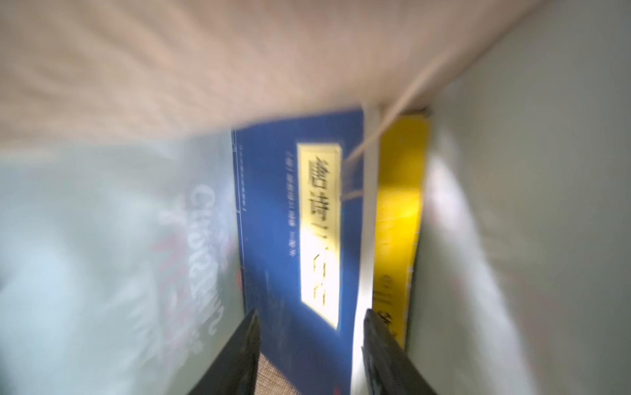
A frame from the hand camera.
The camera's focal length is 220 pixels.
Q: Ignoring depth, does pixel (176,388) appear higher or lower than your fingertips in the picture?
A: lower
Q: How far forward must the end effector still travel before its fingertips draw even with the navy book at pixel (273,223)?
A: 6.8 centimeters
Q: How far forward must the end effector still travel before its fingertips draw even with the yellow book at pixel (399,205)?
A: 6.9 centimeters
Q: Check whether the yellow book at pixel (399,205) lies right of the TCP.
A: yes
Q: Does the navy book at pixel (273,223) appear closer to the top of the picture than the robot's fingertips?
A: yes
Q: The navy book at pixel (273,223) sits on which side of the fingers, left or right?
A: left
